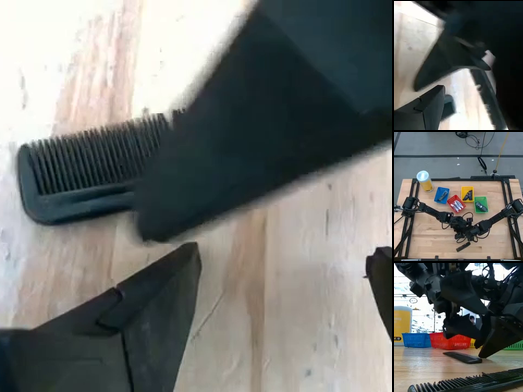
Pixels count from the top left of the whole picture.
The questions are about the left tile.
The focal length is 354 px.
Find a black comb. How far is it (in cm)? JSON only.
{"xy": [84, 165], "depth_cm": 10.3}
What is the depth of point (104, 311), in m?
0.06
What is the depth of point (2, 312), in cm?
9.3
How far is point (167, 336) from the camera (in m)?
0.08
